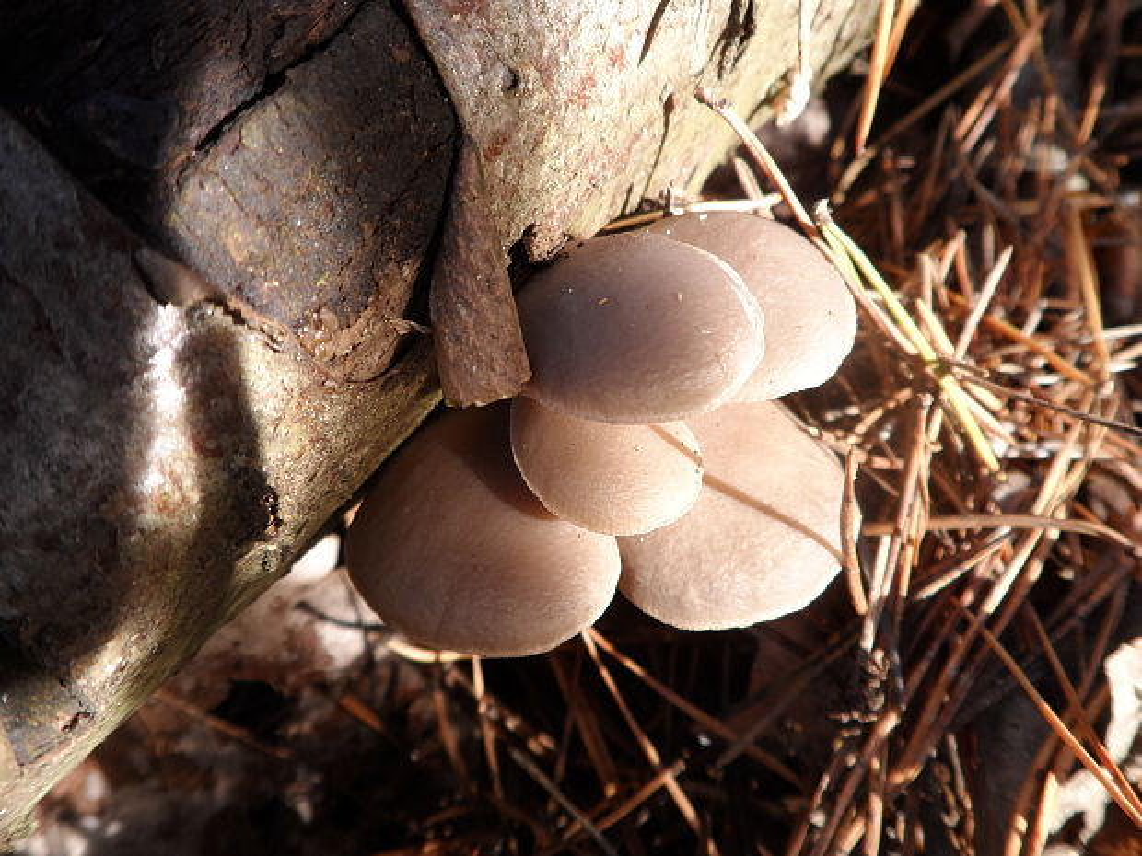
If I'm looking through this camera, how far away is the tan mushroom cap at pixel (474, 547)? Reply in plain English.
The tan mushroom cap at pixel (474, 547) appears at a camera distance of 21.2 cm.
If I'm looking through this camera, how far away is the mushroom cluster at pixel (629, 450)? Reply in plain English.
The mushroom cluster at pixel (629, 450) appears at a camera distance of 20.5 cm.
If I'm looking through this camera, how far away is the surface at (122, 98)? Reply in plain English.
The surface at (122, 98) appears at a camera distance of 15.8 cm.
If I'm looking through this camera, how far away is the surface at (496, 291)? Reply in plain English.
The surface at (496, 291) appears at a camera distance of 18.5 cm.
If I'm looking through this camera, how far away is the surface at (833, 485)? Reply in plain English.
The surface at (833, 485) appears at a camera distance of 22.9 cm.
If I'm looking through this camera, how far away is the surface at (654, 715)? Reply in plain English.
The surface at (654, 715) appears at a camera distance of 26.9 cm.
